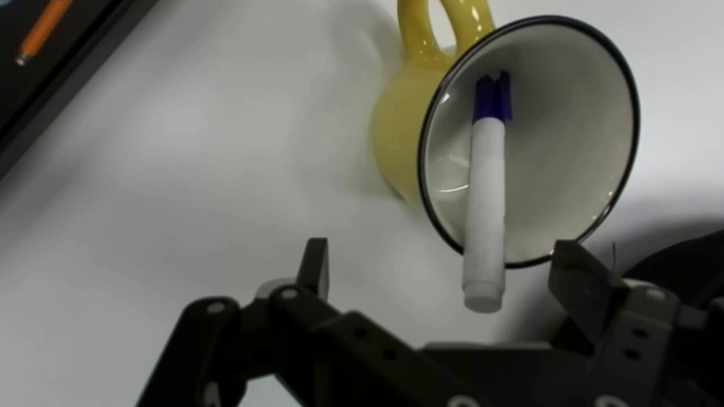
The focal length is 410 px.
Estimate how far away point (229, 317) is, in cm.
10.3
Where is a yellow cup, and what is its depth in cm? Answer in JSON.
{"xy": [399, 129], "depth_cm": 21.5}
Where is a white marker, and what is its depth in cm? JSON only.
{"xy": [485, 197], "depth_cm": 16.4}
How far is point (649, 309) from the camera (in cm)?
10.7
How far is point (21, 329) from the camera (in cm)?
21.6
